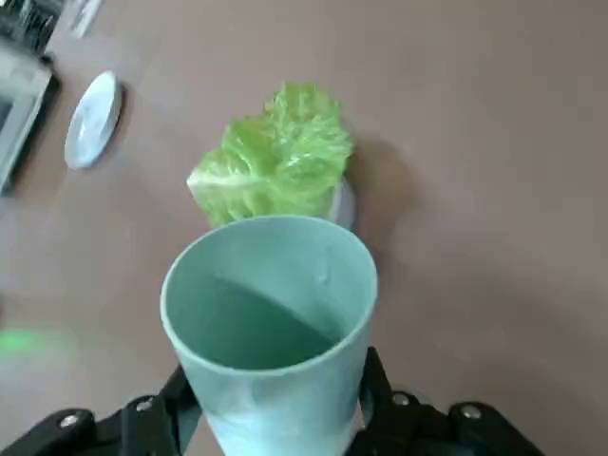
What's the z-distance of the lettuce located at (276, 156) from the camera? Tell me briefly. Close to 300 mm.
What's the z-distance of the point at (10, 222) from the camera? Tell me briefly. Close to 871 mm.
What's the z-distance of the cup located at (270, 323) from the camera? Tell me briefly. Close to 157 mm.
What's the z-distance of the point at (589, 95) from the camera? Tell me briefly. Close to 224 mm.
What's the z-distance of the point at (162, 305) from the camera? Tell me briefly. Close to 106 mm.
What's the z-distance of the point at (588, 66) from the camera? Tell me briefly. Close to 228 mm.
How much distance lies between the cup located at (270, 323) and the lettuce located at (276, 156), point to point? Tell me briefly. About 175 mm, straight-line.
